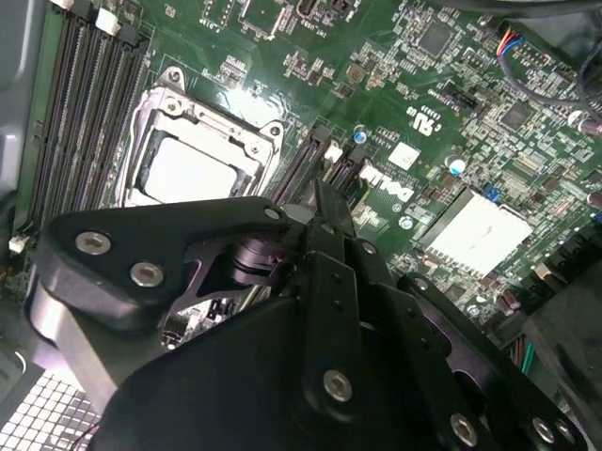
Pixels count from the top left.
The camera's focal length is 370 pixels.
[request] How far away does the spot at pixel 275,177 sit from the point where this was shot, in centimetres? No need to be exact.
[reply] Estimated at 21 cm.
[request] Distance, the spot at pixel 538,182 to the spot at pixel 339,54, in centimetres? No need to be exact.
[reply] 13 cm or so.
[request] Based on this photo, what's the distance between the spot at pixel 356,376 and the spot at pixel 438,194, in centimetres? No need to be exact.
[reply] Straight line: 16 cm.
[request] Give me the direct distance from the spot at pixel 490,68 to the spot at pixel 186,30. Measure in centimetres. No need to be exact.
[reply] Close to 14 cm.
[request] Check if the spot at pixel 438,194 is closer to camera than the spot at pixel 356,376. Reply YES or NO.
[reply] NO.
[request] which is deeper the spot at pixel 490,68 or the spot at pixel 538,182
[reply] The spot at pixel 538,182 is the more distant one.
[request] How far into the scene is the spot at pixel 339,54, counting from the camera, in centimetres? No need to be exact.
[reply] 18 cm.
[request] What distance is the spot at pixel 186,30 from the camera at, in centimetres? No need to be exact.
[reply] It's 17 cm away.
